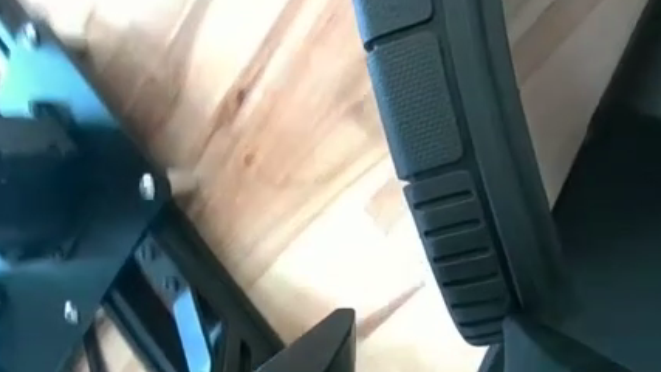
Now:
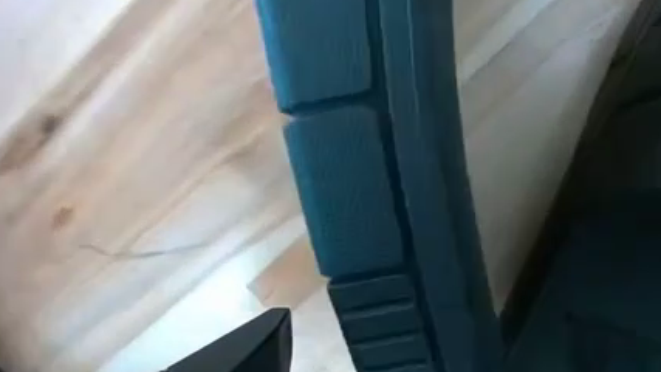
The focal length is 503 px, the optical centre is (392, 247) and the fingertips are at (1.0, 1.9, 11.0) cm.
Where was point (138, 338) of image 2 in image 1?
[293, 244]
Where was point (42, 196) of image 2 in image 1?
[238, 145]
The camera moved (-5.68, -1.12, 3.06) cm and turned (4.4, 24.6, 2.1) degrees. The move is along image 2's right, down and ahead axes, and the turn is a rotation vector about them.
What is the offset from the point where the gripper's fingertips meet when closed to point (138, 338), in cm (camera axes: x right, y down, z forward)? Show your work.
Match in image 1: (293, 244)
Lens distortion: small
Without the rotation = (293, 244) rotated by (-4.4, -24.6, -2.1) degrees = (30, 296)
Parallax in x = 30 − 138 = -108 px
Pixels from centre = 30 − 392 = -362 px
Depth = (focal length × move right − pixels from centre × move ahead) ÷ parallax = (503 × (-5.68) − (-362) × 3.06) ÷ (-108) = (-2857.04 − (-1107.72)) ÷ (-108) = -1749.32 ÷ (-108) = 16.2 cm
Right of the camera = (x − centre x) × depth ÷ focal length = (138 − 392) × 16.2 ÷ 503 = -8.2 cm
Down from the camera = (y − centre y) × depth ÷ focal length = (338 − 247) × 16.2 ÷ 503 = 2.9 cm
Offset = (right, down, depth) − fingertips = (-8.2, 2.9, 16.2) − (1.0, 1.9, 11.0) = (-9.2, 1.0, 5.2) cm
Between the fingers? no
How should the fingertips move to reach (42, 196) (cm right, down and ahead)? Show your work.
Match in image 1: (238, 145)
Lens distortion: small
Without the rotation = (238, 145) rotated by (-4.4, -24.6, -2.1) degrees = (-54, 175)
Parallax in x = -54 − 42 = -96 px
Pixels from centre = -54 − 392 = -446 px
Depth = (focal length × move right − pixels from centre × move ahead) ÷ parallax = (503 × (-5.68) − (-446) × 3.06) ÷ (-96) = (-2857.04 − (-1364.76)) ÷ (-96) = -1492.28 ÷ (-96) = 15.5 cm
Right of the camera = (x − centre x) × depth ÷ focal length = (42 − 392) × 15.5 ÷ 503 = -10.8 cm
Down from the camera = (y − centre y) × depth ÷ focal length = (196 − 247) × 15.5 ÷ 503 = -1.6 cm
Offset = (right, down, depth) − fingertips = (-10.8, -1.6, 15.5) − (1.0, 1.9, 11.0) = (-11.8, -3.5, 4.5) cm
Between the fingers? no
